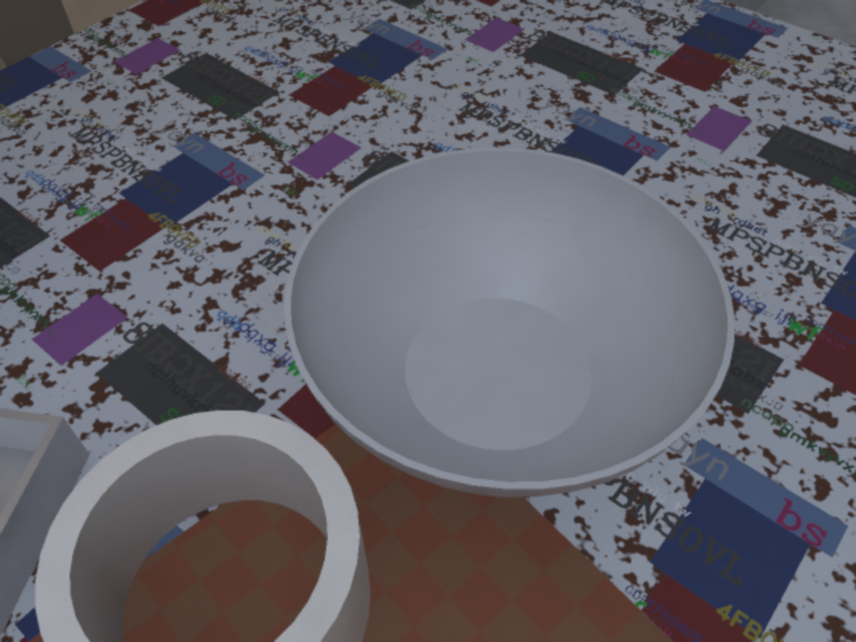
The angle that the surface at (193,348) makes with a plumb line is 90°.
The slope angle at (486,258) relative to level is 41°.
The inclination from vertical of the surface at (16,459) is 90°.
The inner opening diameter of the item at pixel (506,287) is 15.8 centimeters.
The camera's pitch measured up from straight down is 39°.
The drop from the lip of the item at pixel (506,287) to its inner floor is 5.1 centimeters.
